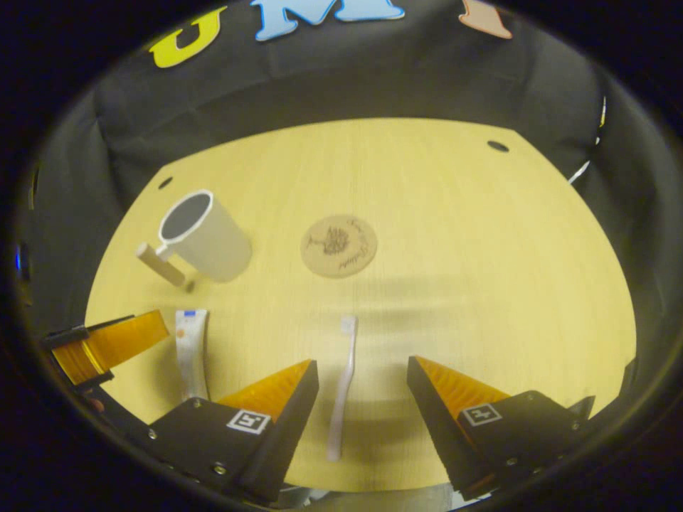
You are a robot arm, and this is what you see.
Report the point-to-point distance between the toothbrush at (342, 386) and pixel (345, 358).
I get 33 mm.
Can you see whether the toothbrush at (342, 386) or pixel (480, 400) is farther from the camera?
The toothbrush at (342, 386) lies farther out.
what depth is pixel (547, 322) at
It's 176 mm away.
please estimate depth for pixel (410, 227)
Maybe 286 mm.
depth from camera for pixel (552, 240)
That's 234 mm.
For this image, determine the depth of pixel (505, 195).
The camera is 297 mm from pixel (505, 195).
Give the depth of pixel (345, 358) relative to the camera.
About 207 mm.
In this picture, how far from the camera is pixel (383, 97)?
Roughly 445 mm from the viewpoint.
